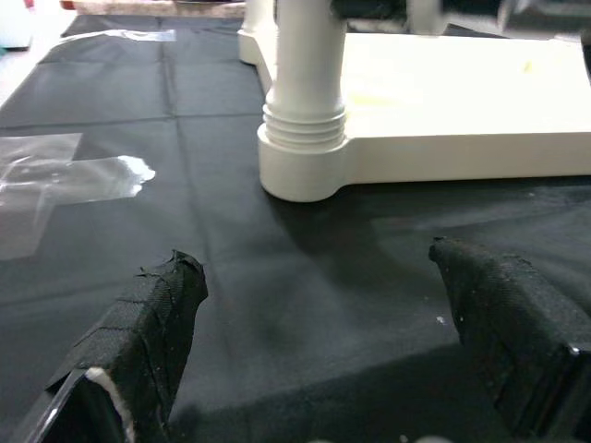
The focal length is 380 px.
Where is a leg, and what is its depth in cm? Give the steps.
Location: (302, 142)
Edges: (267, 100), (342, 100)
Size in the image = 342 − 267 = 75 px
Real size ≈ 4.1 cm
Depth = focal length × real size ÷ size in the image = 380 × 4.1 ÷ 75 = 20.8 cm
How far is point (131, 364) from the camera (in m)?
0.06
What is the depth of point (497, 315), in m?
0.08
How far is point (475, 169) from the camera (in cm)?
25.0
